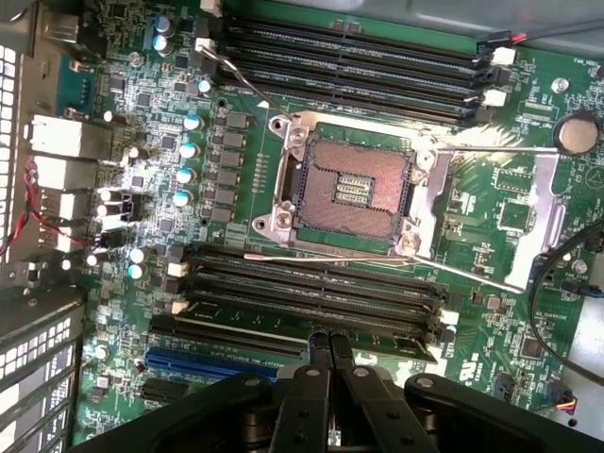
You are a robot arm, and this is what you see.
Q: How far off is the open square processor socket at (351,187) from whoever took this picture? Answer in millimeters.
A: About 205 mm from the camera.
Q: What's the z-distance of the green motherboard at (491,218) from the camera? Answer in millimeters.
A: Its depth is about 206 mm.
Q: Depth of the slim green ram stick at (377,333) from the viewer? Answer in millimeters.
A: The slim green ram stick at (377,333) sits about 212 mm away.
